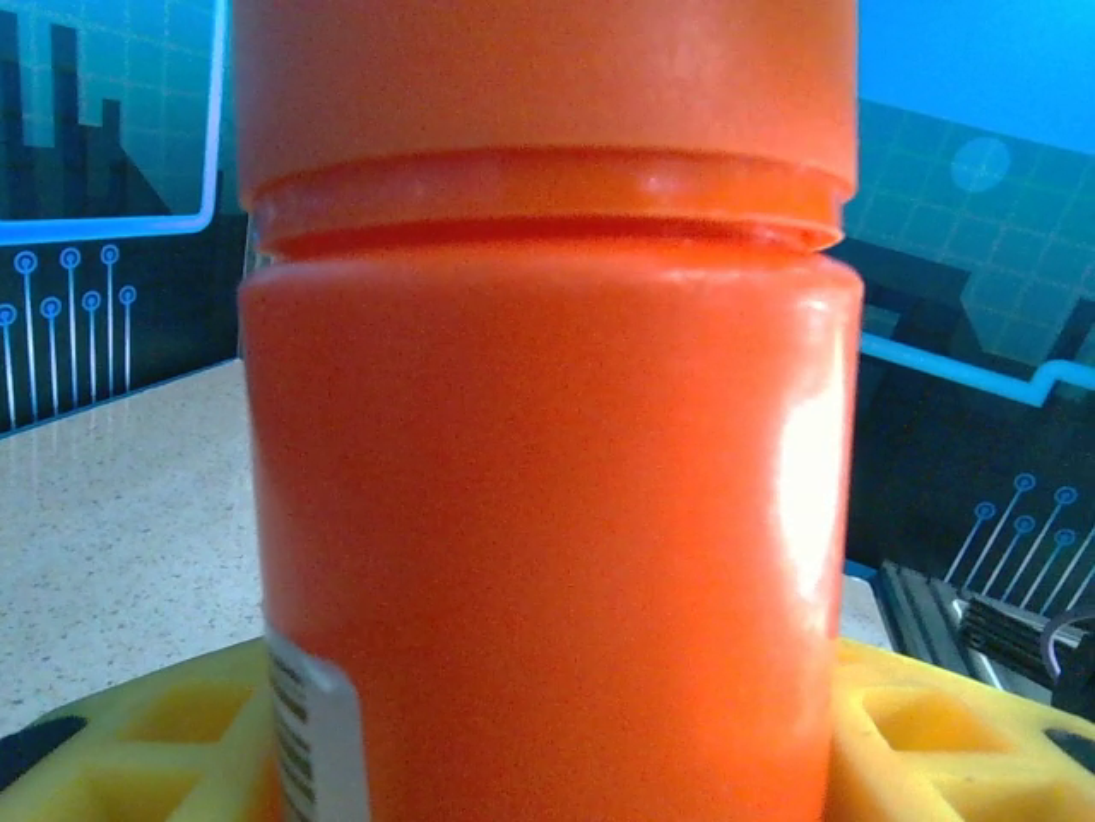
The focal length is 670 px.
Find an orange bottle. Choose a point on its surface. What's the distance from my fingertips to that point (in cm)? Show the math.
Where the fingertips would meet: pixel (556, 655), depth ≈ 9.3 cm
Orange bottle: pixel (553, 326), depth ≈ 4.4 cm
Ahead = object depth - fingertip depth = 4.4 - 9.3 = -4.9 cm
Right of the fingertips ≈ -0.1 cm
Down from the fingertips ≈ -4.0 cm
Total distance = √(ahead² + right² + down²) = √((-4.9)² + (-0.1)² + (-4.0)²) = 6.3 cm
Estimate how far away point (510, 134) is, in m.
0.044
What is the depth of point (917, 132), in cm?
56.4
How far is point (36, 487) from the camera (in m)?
0.463
